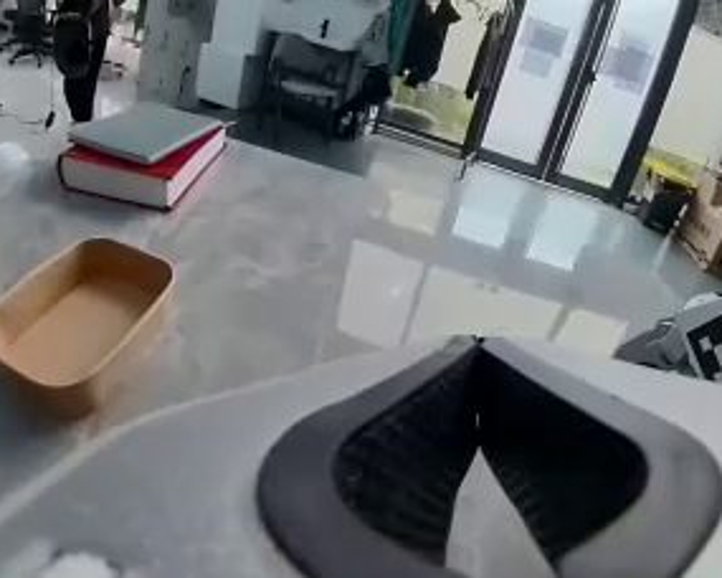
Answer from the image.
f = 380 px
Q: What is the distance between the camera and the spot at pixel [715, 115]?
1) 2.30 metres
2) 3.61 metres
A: 1
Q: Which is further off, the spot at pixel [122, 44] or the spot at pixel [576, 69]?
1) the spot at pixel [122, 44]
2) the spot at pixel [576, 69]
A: 1
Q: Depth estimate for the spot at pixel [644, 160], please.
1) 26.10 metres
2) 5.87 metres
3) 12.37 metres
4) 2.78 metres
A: 4
